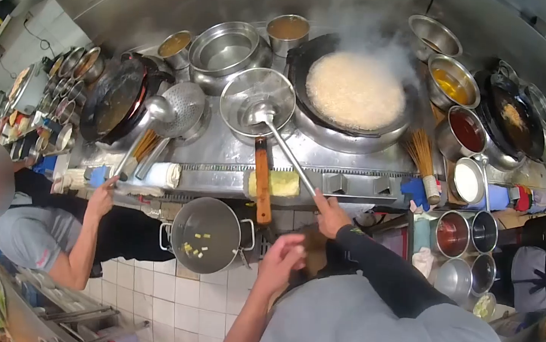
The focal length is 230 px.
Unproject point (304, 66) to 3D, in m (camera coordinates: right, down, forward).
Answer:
(0.112, -0.382, 0.792)

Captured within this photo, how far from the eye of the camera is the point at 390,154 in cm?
81.9

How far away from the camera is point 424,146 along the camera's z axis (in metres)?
0.720

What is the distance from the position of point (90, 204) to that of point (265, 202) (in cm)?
55.2

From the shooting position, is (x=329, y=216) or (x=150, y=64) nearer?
(x=329, y=216)

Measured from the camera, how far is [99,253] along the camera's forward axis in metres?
0.757

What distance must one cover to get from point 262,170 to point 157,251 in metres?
0.659

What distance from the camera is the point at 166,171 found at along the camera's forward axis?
2.499ft

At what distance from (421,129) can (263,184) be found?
622 millimetres

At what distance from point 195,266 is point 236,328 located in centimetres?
52.5

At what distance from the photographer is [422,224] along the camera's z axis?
25.70 inches

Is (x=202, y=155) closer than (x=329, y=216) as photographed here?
No

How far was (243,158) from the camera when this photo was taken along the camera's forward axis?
881 millimetres

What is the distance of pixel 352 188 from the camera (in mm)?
707

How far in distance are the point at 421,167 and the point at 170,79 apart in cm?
113.2

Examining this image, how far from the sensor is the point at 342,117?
721mm

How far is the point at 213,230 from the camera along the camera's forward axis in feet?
3.181

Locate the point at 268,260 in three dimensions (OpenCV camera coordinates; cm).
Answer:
(-1.0, 19.3, 47.8)

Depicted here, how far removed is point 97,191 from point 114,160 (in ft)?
1.509

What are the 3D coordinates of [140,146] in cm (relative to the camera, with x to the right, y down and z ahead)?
(-51.5, -10.5, 80.3)
